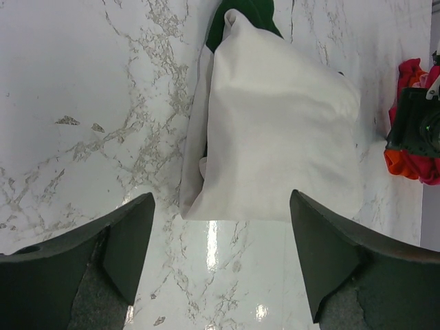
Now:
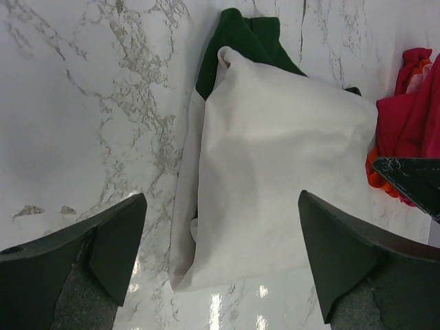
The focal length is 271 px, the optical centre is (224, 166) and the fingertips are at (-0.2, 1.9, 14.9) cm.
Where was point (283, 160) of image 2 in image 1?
[280, 113]
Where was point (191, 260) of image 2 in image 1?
[199, 192]
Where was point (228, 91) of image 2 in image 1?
[234, 43]
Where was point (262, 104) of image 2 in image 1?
[262, 60]
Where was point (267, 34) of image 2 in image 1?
[264, 9]
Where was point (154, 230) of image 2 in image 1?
[167, 163]
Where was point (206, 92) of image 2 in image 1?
[215, 46]
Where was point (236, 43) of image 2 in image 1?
[239, 8]
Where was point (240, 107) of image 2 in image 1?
[243, 57]
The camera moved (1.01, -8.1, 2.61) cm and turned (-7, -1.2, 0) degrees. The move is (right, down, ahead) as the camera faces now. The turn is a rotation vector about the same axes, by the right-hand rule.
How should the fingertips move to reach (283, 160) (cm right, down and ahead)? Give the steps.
Same point in image 1: (280, 113)
Lens distortion: small
Without the rotation = (280, 113) rotated by (7, 1.2, 0) degrees = (288, 77)
Shift in y = 77 - 160 = -83 px
Pixels from centre = 77 - 166 = -89 px
Depth = (focal length * move down - pixels from centre * move ahead) / shift = (271 * (-8.1) - (-89) * 2.61) / (-83) = (-2195.1 - (-232.29)) / (-83) = -1962.81 / (-83) = 23.6 cm
Right of the camera = (x - centre x) * depth / focal length = (283 - 224) * 23.6 / 271 = 5.1 cm
Down from the camera = (y - centre y) * depth / focal length = (160 - 166) * 23.6 / 271 = -0.5 cm
Offset = (right, down, depth) - fingertips = (5.1, -0.5, 23.6) - (-0.2, 1.9, 14.9) = (5.3, -2.4, 8.7) cm
Between the fingers? no
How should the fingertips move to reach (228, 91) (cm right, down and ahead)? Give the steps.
Same point in image 1: (234, 43)
Lens distortion: small
Without the rotation = (234, 43) rotated by (7, 1.2, 0) degrees = (241, 0)
Shift in y = 0 - 91 = -91 px
Pixels from centre = 0 - 166 = -166 px
Depth = (focal length * move down - pixels from centre * move ahead) / shift = (271 * (-8.1) - (-166) * 2.61) / (-91) = (-2195.1 - (-433.26)) / (-91) = -1761.84 / (-91) = 19.4 cm
Right of the camera = (x - centre x) * depth / focal length = (228 - 224) * 19.4 / 271 = 0.3 cm
Down from the camera = (y - centre y) * depth / focal length = (91 - 166) * 19.4 / 271 = -5.4 cm
Offset = (right, down, depth) - fingertips = (0.3, -5.4, 19.4) - (-0.2, 1.9, 14.9) = (0.5, -7.3, 4.5) cm
Between the fingers? no
